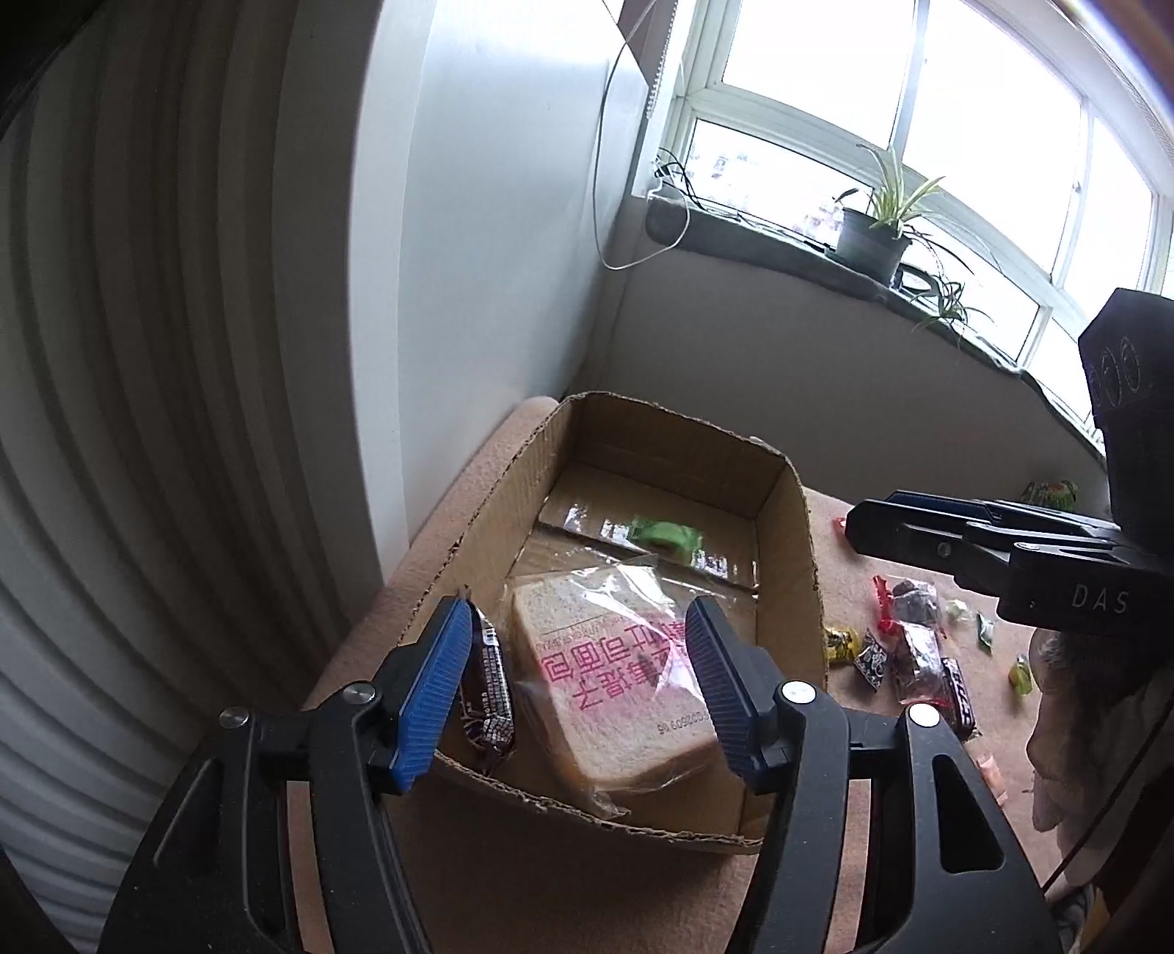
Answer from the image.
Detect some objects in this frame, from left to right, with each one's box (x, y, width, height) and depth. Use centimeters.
1. cardboard box: [403, 393, 424, 460]; 34.0 cm
2. dark brown snack packet: [458, 600, 57, 176]; 15.7 cm
3. packaged sliced bread: [511, 564, 207, 254]; 17.4 cm
4. green wrapped candy: [627, 517, 75, 44]; 28.8 cm
5. yellow wrapped candy: [825, 627, 36, 38]; 24.7 cm
6. potted spider plant: [832, 143, 112, 143]; 59.4 cm
7. dark brown snack packet: [853, 630, 36, 61]; 23.7 cm
8. red clear snack packet: [889, 621, 63, 92]; 21.5 cm

